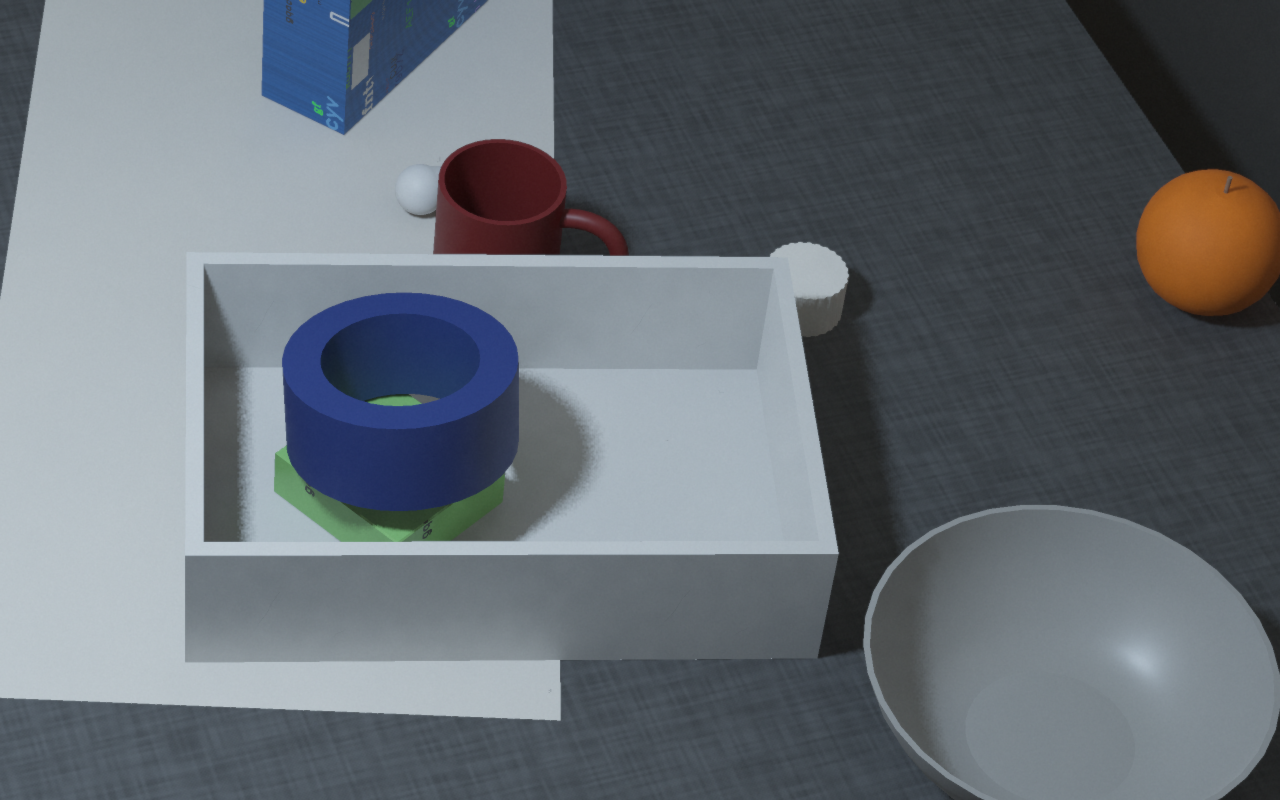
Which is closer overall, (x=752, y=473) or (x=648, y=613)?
(x=648, y=613)

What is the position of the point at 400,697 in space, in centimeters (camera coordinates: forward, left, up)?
(160.7, 11.2, -13.9)

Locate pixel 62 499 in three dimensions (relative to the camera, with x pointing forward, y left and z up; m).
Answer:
(1.673, 0.281, -0.048)

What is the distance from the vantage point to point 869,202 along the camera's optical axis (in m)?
1.882

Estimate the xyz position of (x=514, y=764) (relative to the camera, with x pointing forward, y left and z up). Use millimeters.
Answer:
(1586, 58, -168)

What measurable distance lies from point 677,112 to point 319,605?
0.451m

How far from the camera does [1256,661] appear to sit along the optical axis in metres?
1.603

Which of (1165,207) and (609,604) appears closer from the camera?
(609,604)

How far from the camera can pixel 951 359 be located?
1.801m

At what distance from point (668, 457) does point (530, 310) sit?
0.101 metres

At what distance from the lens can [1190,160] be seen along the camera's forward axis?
2.147m

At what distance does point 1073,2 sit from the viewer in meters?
2.257

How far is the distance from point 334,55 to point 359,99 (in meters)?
0.040

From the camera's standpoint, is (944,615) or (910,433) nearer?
(944,615)

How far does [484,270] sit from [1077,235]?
359mm

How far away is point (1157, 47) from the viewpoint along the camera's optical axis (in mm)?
2159

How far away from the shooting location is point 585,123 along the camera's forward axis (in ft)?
6.252

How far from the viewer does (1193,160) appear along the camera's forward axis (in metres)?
2.143

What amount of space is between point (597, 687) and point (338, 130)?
1.336 feet

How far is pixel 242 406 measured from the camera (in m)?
1.725

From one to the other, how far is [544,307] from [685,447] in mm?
100
